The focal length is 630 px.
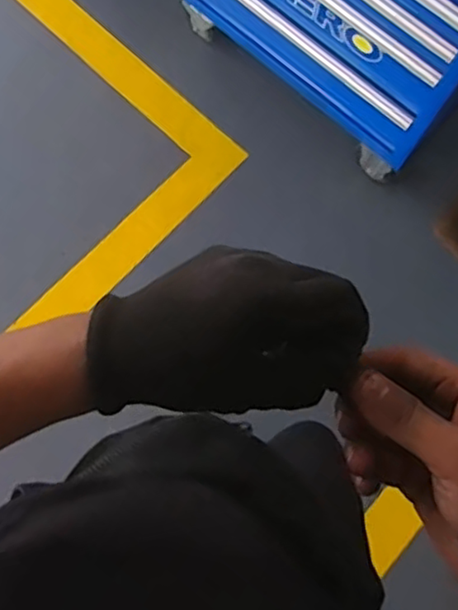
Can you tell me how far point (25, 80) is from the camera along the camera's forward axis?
5.197 feet

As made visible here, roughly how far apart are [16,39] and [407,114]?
1.038m

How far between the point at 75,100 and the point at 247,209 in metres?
0.525

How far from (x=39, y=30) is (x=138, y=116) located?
0.370m

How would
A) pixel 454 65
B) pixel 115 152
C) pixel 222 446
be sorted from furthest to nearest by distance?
pixel 115 152 → pixel 454 65 → pixel 222 446

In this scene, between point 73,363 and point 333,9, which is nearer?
point 73,363

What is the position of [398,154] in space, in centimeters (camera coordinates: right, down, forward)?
(35.2, -31.3, 128.6)

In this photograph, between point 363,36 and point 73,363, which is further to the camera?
point 363,36

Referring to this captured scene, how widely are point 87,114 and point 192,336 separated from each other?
1.365 metres

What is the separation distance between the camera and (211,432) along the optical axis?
0.588 meters

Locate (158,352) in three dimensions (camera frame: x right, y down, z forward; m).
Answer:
(-0.037, 0.024, 0.333)

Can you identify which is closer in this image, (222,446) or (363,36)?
(222,446)

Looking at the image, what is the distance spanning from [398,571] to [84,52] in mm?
1386

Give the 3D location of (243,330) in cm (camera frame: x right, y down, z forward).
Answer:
(0.7, 1.2, 31.9)

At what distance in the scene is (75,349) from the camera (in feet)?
1.070

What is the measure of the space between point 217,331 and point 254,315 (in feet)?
0.072

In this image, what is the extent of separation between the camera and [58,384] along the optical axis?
328 millimetres

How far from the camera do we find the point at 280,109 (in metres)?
1.512

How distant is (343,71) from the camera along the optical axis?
47.89 inches

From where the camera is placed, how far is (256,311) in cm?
31.4

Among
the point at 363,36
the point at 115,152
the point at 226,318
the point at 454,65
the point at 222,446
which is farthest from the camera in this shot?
the point at 115,152

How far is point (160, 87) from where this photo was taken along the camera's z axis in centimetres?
150.8

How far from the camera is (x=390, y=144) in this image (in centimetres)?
128.5
